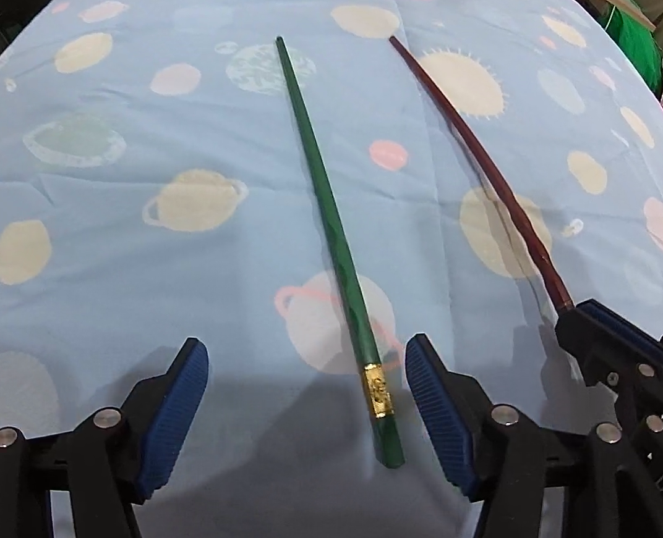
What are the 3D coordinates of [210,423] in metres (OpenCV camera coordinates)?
(-0.042, 0.055, 0.122)

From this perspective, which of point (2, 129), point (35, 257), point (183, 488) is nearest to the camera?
point (183, 488)

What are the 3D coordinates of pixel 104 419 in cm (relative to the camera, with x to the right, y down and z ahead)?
(-5.0, 3.5, 7.0)

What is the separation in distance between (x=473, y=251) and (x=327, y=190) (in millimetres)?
72

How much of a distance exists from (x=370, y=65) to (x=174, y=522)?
25.2 cm

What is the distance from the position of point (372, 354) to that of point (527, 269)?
0.292 feet

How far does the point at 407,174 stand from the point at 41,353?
0.183m

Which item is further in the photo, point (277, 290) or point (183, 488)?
point (277, 290)

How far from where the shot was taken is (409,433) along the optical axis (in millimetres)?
130

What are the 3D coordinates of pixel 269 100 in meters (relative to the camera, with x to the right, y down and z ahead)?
(-0.032, -0.089, 0.185)

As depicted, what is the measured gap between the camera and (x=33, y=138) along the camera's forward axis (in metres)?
0.156

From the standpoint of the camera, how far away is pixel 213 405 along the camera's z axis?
12.4 centimetres

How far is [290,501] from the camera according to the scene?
0.115m

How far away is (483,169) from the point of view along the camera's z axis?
0.608ft

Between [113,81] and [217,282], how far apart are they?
14.9 centimetres

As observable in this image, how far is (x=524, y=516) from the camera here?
0.049m

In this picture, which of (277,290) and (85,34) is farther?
(85,34)

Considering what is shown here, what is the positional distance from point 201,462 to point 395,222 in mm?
125

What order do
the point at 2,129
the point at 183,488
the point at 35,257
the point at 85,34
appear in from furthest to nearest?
the point at 85,34, the point at 2,129, the point at 35,257, the point at 183,488

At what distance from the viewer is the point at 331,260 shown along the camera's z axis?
154 millimetres

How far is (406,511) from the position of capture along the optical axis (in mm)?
118

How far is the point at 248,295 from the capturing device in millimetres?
143

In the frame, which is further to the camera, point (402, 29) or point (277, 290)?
point (402, 29)
